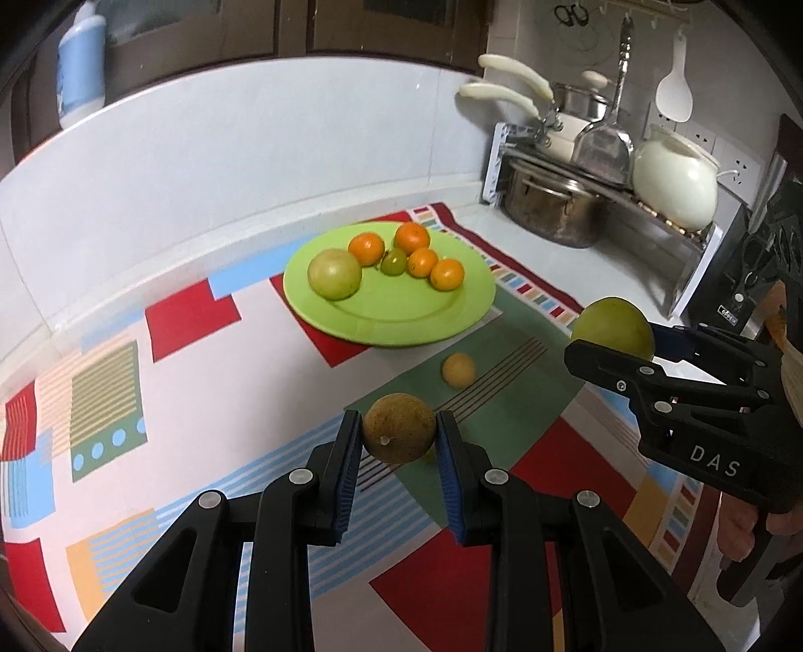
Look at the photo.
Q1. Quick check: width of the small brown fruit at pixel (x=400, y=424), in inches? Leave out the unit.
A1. 1.0

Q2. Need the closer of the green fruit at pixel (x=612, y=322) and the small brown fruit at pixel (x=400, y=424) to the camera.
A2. small brown fruit

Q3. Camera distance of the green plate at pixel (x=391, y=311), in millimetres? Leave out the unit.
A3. 291

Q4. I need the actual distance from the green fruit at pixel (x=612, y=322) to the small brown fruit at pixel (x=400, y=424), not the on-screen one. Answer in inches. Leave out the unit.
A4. 4.4

